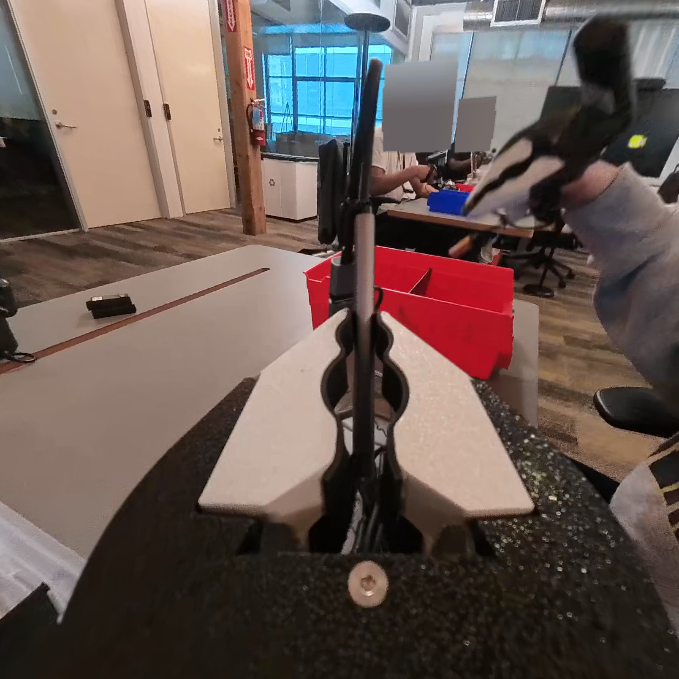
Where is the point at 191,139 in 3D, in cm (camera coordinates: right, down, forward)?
(-180.2, -247.0, 444.9)

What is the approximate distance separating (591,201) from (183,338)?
1.811 ft

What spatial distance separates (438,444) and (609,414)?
0.458 metres

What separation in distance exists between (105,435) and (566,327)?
2625mm

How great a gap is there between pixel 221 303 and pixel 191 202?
4.717 meters

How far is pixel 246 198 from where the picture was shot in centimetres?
376.2

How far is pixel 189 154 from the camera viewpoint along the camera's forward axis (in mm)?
4482

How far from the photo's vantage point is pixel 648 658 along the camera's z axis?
42 mm

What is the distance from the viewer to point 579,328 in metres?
2.233

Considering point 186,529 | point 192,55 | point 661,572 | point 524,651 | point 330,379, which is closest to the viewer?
point 524,651

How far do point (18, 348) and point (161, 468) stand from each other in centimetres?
54.8

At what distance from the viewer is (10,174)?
316.5cm

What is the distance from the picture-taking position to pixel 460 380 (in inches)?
3.65

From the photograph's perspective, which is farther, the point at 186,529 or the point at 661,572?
the point at 661,572

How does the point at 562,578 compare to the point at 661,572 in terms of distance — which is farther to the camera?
the point at 661,572

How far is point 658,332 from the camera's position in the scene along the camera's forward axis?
36.3 centimetres

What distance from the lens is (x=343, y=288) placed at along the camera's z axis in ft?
0.512

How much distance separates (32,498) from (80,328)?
0.310 m

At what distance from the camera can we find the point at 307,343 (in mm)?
112

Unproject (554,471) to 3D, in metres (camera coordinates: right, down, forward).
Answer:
(0.045, 0.027, 0.067)

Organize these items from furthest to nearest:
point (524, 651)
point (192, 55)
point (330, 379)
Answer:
point (192, 55) > point (330, 379) > point (524, 651)

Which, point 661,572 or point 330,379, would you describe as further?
point 661,572

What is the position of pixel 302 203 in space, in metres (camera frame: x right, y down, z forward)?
(-0.471, -1.834, 4.705)
